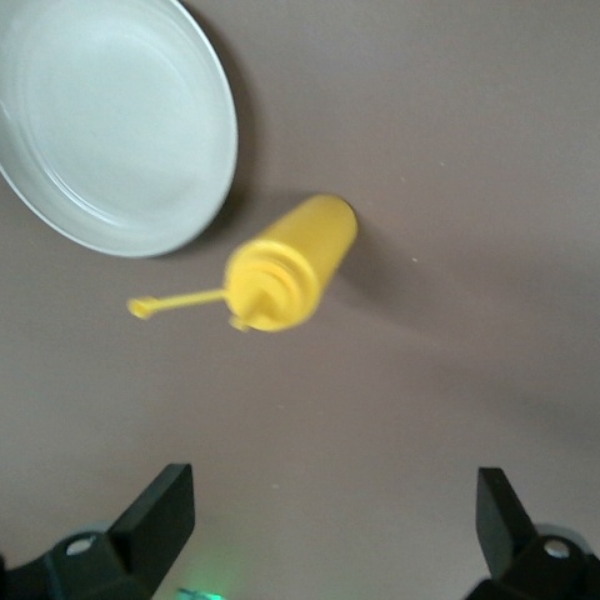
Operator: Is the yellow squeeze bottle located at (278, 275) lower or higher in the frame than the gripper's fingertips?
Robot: Higher
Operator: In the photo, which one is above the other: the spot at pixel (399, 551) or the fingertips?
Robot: The fingertips
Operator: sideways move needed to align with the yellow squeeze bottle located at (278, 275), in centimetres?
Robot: Left 3 cm
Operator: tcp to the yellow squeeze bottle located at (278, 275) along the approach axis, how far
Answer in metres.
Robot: 0.07 m
